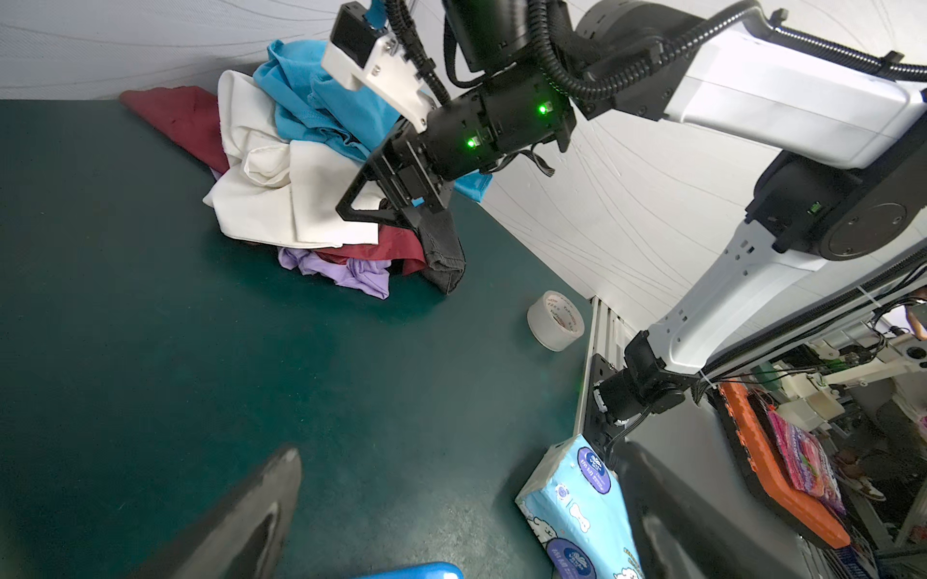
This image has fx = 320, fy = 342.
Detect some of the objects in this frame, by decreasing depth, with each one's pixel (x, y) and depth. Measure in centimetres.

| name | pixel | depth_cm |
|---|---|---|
| pink plastic package | [808, 468] | 72.1 |
| orange plastic case | [812, 519] | 65.6 |
| white tape roll | [553, 320] | 57.2 |
| dark red cloth | [189, 116] | 41.7 |
| purple cloth | [371, 277] | 41.6 |
| blue cloth | [312, 105] | 36.1 |
| white cloth | [274, 190] | 35.2 |
| blue tissue pack | [572, 503] | 34.0 |

